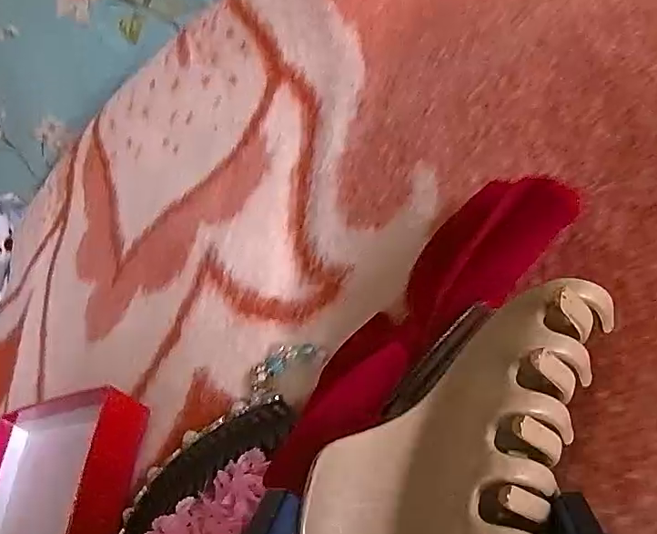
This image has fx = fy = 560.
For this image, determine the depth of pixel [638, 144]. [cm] 15.6
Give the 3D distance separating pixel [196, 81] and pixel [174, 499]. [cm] 30.6
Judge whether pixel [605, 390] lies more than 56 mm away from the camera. Yes.
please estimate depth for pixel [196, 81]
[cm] 40.4
